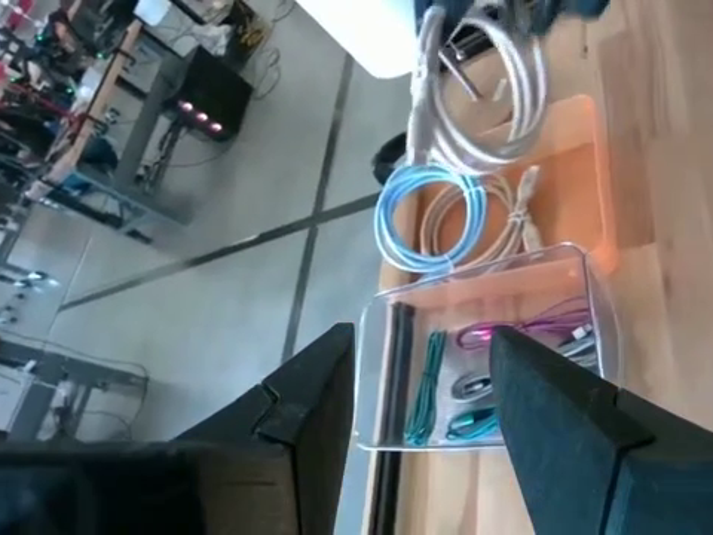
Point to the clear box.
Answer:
(479, 364)

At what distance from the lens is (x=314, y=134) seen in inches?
115.43

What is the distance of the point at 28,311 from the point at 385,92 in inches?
144.64

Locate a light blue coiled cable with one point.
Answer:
(421,220)

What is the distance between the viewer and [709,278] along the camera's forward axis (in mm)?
396

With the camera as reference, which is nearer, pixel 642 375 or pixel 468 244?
pixel 642 375

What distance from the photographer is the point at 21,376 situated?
105.24 inches

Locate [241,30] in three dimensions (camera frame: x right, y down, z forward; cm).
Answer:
(-104.7, -217.2, 446.5)

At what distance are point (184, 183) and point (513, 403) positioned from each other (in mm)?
4087

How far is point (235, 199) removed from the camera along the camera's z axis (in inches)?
128.30

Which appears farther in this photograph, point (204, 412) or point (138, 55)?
point (138, 55)

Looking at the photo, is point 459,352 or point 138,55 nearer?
point 459,352

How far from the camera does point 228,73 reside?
3.750 m

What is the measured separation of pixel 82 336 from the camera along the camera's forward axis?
398.1 cm

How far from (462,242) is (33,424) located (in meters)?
2.854

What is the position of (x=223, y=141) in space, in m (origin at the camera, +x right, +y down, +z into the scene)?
(-1.024, -0.975, 3.797)

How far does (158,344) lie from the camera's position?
10.078 feet

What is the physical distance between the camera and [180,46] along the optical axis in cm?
399.6

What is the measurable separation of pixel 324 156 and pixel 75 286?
9.846 ft
